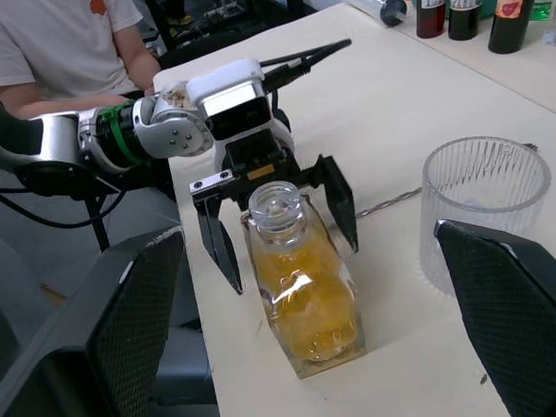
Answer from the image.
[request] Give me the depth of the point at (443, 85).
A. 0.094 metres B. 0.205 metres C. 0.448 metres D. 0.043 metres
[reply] C.
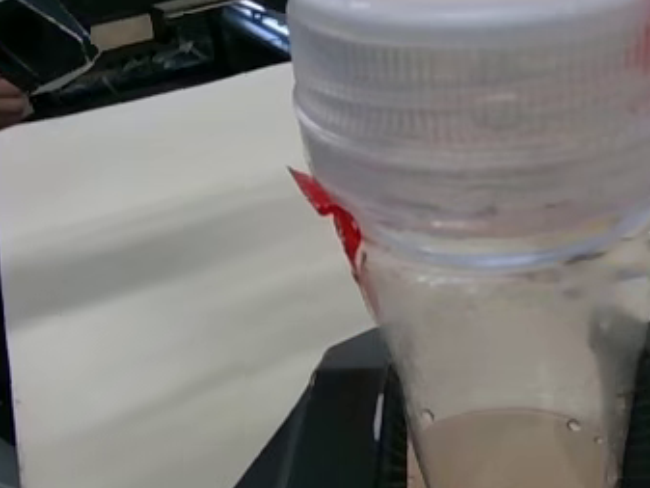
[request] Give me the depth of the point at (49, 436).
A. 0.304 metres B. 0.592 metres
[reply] A.
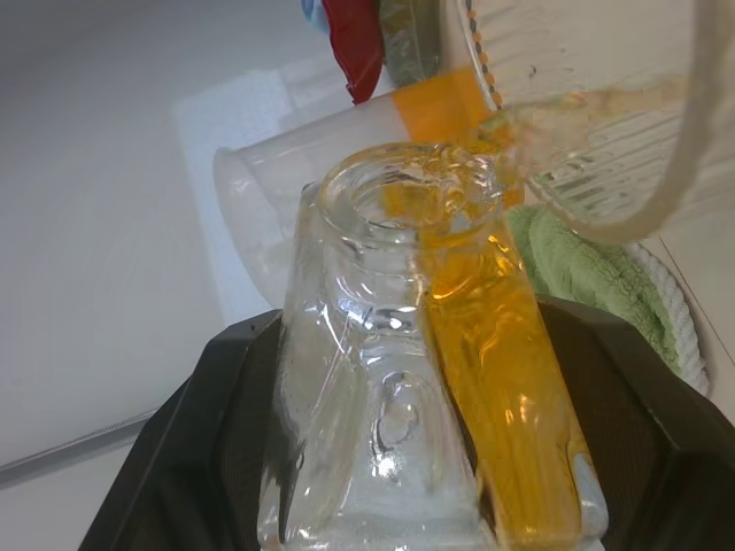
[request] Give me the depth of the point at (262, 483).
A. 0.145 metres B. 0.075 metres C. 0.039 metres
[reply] B.
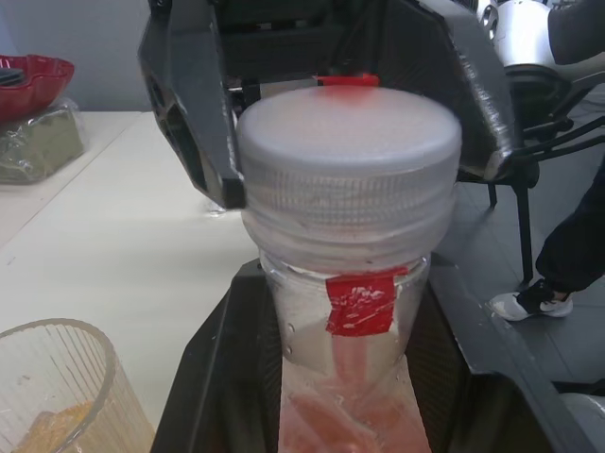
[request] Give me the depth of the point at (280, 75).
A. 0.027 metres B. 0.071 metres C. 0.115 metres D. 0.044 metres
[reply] C.
